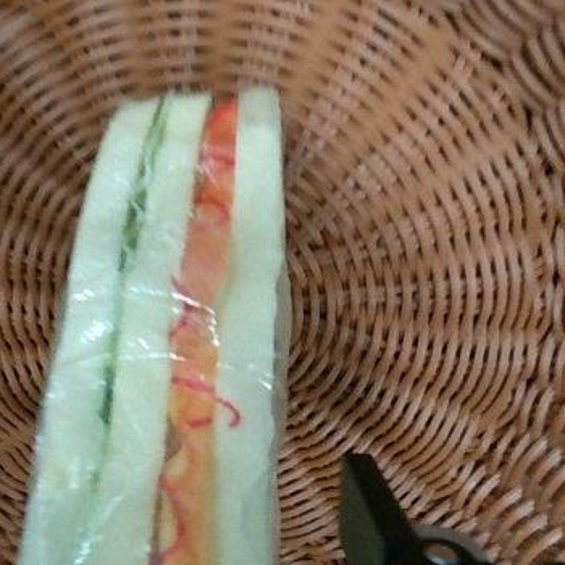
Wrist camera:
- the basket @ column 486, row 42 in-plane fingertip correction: 3.5 inches right, 4.3 inches up
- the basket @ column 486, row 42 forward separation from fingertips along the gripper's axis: 1.0 inches
